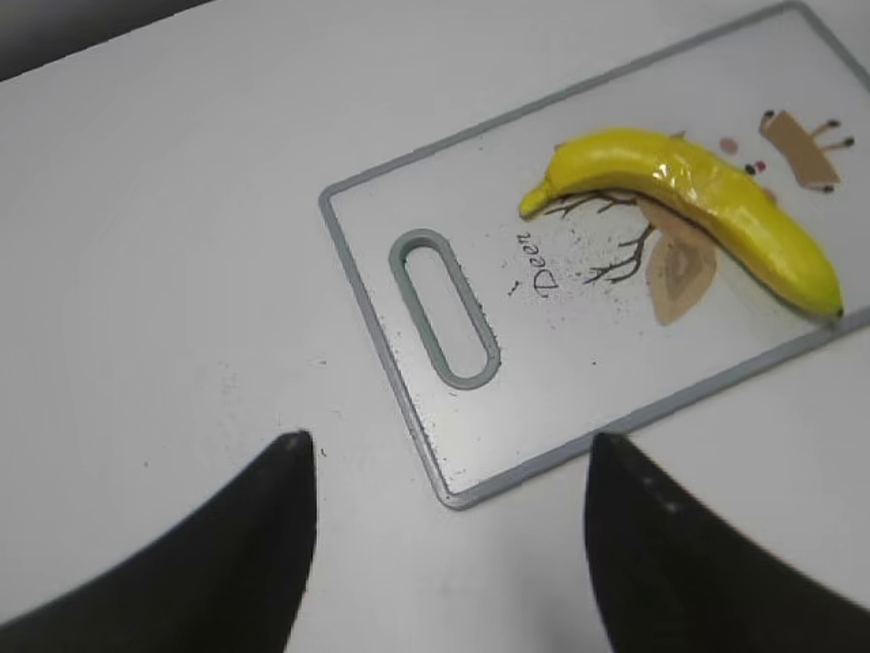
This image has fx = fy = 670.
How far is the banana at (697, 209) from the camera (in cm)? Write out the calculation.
Real span ≈ 15.7 cm
Edges: (552, 161), (823, 251)
Span in pixels = √((823 − 552)² + (251 − 161)²) = 286 px
Depth = focal length × real span / span in pixels = 670 × 15.7 / 286 = 36.8 cm
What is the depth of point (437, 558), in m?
0.363
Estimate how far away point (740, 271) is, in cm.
39.7
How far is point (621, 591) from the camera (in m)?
0.112
